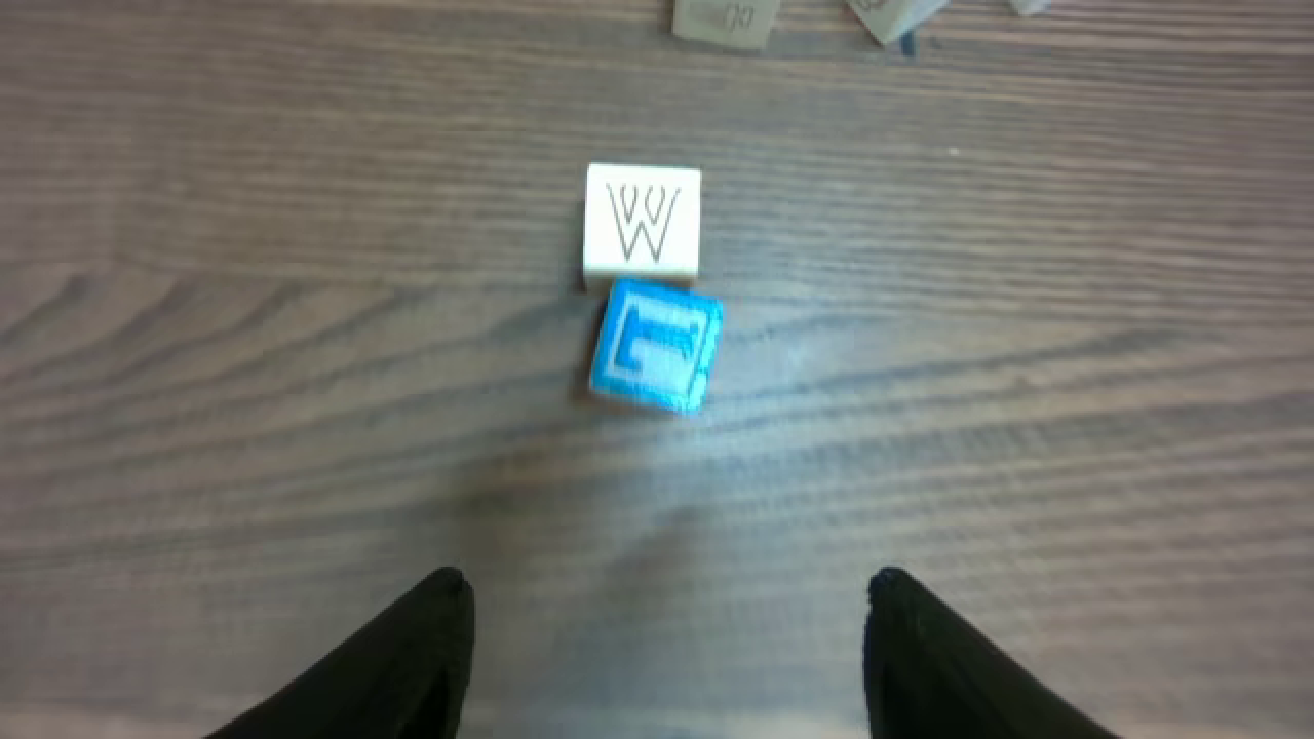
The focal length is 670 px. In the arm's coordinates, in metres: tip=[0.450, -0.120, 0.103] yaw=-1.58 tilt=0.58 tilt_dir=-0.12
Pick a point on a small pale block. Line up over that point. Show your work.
Small pale block: pixel (641, 198)
Going straight down, the gripper lands at: (630, 524)
Error right in the image ~ 0.000 m
Error up in the image ~ 0.088 m
Image right, in the arm's axes = (cos(yaw), sin(yaw)) = (cos(-1.58), sin(-1.58)) = (-0.009, -1.000)
Image up, in the arm's axes = (-sin(yaw), cos(yaw)) = (1.000, -0.009)
Move = error right * image right + error up * image up = 0.000 * (-0.009, -1.000) + 0.088 * (1.000, -0.009) = (0.088, -0.001) m
New position = tip + move = (0.450, -0.120) + (0.088, -0.001) = (0.538, -0.121) m
Distance to move = sqrt(0.088**2 + (-0.001)**2) = 0.088 m
Lined up already (within 0.02 m)? 0.088 >= 0.02, so no
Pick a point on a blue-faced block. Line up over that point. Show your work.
Blue-faced block: pixel (660, 339)
Going straight down, the gripper lands at: (630, 524)
Error right in the image ~ 0.006 m
Error up in the image ~ 0.051 m
Image right, in the arm's axes = (cos(yaw), sin(yaw)) = (cos(-1.58), sin(-1.58)) = (-0.009, -1.000)
Image up, in the arm's axes = (-sin(yaw), cos(yaw)) = (1.000, -0.009)
Move = error right * image right + error up * image up = 0.006 * (-0.009, -1.000) + 0.051 * (1.000, -0.009) = (0.051, -0.006) m
New position = tip + move = (0.450, -0.120) + (0.051, -0.006) = (0.501, -0.126) m
Distance to move = sqrt(0.051**2 + (-0.006)**2) = 0.051 m
Lined up already (within 0.02 m)? 0.051 >= 0.02, so no
